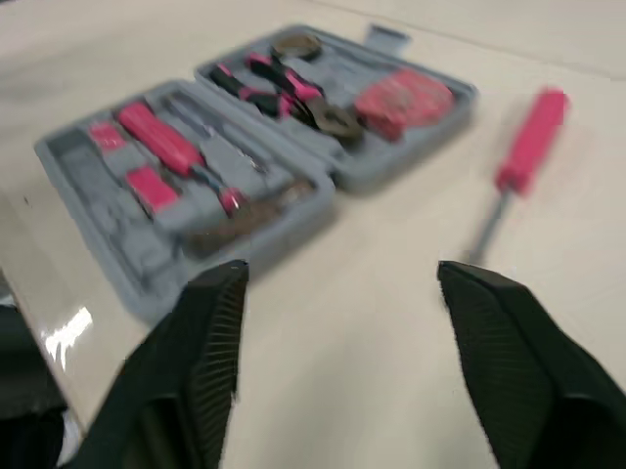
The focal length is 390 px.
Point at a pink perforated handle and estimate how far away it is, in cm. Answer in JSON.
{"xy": [538, 132], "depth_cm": 21.9}
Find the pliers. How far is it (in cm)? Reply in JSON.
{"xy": [298, 98], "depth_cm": 27.6}
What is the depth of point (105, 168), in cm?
26.5
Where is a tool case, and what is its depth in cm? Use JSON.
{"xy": [101, 178], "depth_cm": 25.8}
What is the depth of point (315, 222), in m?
0.205
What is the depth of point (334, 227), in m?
0.208
